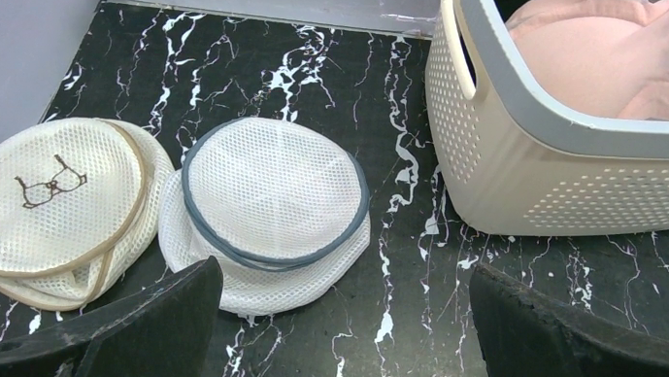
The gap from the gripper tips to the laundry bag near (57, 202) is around 0.35 m.
